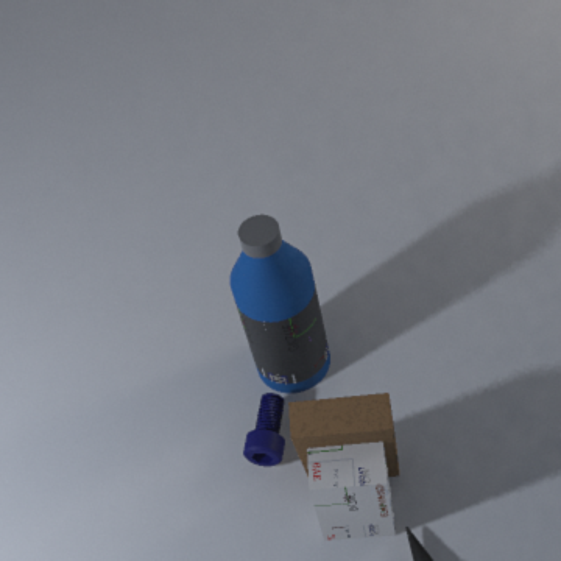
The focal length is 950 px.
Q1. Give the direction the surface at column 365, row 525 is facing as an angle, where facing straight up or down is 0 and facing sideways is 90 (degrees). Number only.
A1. 90

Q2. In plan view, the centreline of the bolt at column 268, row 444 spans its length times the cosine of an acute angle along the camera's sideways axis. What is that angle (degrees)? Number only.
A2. 81

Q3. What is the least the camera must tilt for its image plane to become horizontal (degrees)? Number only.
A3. 40

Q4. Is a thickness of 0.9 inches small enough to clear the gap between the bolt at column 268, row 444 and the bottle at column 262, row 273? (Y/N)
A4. N.

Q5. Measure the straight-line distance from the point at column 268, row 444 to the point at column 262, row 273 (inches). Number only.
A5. 5.4

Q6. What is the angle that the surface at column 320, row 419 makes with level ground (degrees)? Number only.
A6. 11

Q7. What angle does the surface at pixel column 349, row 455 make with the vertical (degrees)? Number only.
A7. 90

